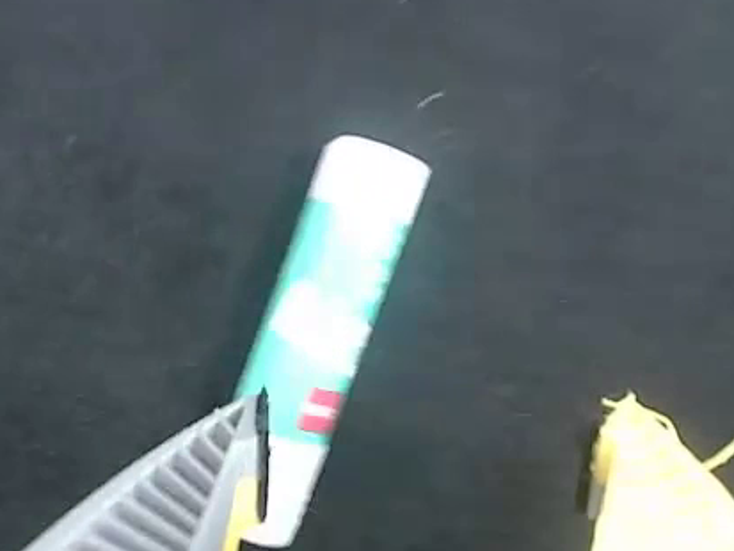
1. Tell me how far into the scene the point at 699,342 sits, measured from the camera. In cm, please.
20.6 cm.
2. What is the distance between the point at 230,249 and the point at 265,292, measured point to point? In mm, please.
12 mm.
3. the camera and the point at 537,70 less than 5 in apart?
No.
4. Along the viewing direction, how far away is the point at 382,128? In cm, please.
17.9 cm.
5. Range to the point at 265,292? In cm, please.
17.6 cm.
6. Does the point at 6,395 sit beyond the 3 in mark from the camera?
Yes.
